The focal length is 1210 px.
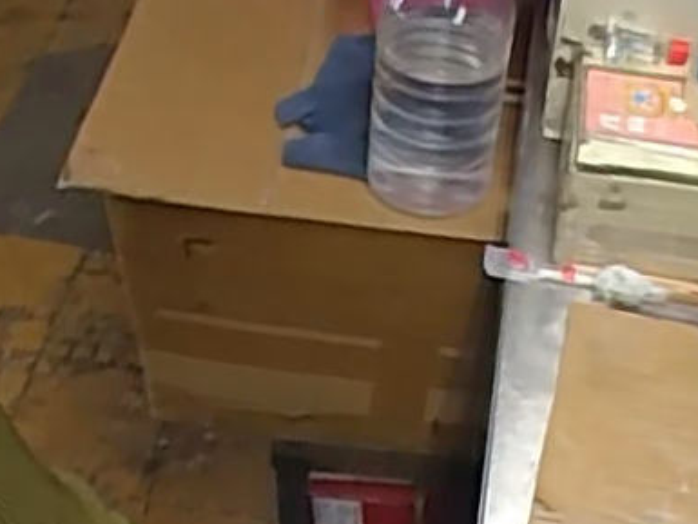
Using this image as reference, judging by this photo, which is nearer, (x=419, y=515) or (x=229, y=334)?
(x=229, y=334)

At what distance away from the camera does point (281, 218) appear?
0.910 meters

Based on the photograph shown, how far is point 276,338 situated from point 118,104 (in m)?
0.222

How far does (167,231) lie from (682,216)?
41.0 centimetres

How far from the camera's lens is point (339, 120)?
0.953 meters

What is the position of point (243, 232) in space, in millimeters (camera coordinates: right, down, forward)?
(-77, -21, 930)

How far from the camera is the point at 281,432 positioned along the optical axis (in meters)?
1.117

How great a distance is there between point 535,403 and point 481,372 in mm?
330

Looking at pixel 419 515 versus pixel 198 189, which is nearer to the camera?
pixel 198 189

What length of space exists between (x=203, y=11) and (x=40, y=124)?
1.136 m

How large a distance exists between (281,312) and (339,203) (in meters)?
0.124

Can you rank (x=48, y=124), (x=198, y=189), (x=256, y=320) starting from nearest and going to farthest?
1. (x=198, y=189)
2. (x=256, y=320)
3. (x=48, y=124)

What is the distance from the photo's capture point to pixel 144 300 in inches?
39.74

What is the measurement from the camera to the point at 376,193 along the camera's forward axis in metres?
0.925

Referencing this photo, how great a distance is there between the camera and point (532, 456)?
0.652 m

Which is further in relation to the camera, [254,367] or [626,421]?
[254,367]

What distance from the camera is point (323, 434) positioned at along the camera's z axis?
3.639 ft

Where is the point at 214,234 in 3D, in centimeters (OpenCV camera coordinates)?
(-9.9, -2.0, 93.7)

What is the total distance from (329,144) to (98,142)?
0.168m

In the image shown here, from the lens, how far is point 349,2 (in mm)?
1090

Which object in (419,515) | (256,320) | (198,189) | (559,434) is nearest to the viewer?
(559,434)

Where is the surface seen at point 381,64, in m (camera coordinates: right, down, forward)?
(0.023, -0.135, 0.846)

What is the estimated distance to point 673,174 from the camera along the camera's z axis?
688 millimetres
